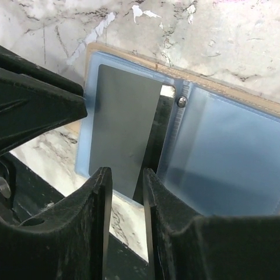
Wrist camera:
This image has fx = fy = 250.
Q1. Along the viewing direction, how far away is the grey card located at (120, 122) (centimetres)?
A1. 16.8 cm

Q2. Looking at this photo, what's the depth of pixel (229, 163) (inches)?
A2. 5.3 in

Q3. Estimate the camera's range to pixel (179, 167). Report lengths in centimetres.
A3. 15.4 cm

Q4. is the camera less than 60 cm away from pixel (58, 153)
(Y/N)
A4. Y

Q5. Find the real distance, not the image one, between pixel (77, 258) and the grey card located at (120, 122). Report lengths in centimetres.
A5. 11.0 cm

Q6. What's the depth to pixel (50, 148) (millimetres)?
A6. 243 mm

